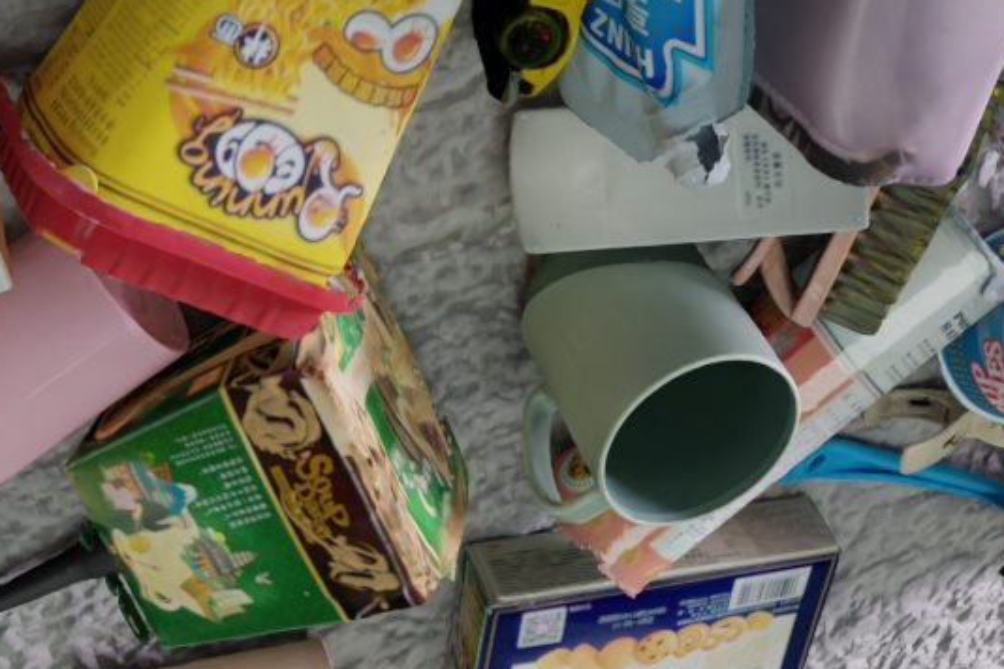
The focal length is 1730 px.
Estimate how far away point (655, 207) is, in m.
0.643
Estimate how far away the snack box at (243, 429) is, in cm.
62.8
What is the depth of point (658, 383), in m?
0.646
